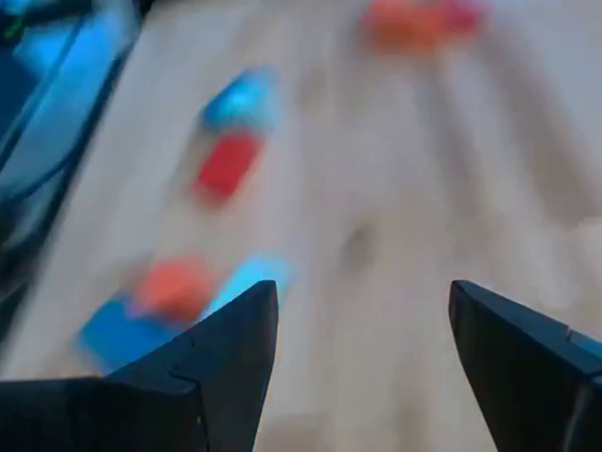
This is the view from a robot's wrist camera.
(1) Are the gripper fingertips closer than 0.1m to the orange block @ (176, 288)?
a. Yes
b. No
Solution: b
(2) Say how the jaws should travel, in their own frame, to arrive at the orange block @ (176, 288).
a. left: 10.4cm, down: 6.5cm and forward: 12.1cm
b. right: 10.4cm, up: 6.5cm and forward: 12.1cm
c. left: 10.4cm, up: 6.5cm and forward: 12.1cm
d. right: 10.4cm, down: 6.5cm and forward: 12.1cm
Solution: a
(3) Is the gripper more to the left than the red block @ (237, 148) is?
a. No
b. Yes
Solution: a
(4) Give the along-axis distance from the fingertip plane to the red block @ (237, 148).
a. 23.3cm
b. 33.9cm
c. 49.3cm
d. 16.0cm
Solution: a
